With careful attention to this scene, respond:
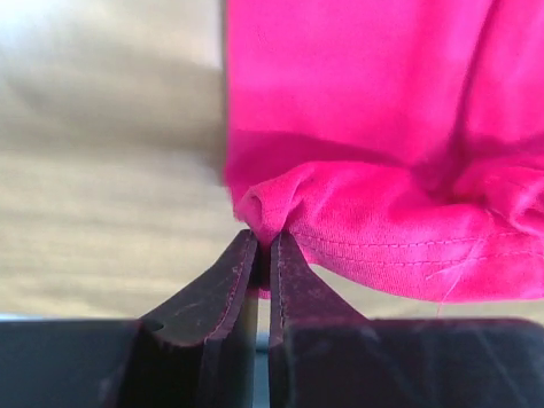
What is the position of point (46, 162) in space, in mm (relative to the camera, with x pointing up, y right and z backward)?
(16, -84, -169)

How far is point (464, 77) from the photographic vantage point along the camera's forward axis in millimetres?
180

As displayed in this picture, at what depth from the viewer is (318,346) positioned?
3.3 cm

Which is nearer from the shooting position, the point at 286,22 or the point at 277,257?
the point at 277,257

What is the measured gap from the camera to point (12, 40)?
144mm

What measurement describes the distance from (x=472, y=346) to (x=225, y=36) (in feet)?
0.481

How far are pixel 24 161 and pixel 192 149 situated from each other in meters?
0.061

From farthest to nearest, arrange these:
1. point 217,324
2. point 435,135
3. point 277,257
point 435,135
point 277,257
point 217,324

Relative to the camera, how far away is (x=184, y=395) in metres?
0.053

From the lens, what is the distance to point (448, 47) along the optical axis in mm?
170

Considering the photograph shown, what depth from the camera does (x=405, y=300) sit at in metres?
0.259

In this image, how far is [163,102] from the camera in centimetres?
16.6

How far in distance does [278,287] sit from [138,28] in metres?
0.105

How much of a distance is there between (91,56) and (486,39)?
5.89 inches

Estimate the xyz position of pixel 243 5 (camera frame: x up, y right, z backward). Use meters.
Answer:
(0.069, -0.010, -0.153)

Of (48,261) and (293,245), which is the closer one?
(293,245)

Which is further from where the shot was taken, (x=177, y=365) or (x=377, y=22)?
(x=377, y=22)

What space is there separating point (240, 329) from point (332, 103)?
0.113m

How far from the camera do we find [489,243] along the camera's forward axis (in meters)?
0.158

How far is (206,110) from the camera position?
6.74 inches

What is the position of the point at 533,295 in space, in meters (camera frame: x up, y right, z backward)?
(-0.035, 0.099, -0.167)

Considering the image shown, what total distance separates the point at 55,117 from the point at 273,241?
0.092 metres

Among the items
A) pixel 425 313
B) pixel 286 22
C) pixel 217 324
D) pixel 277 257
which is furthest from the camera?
pixel 425 313
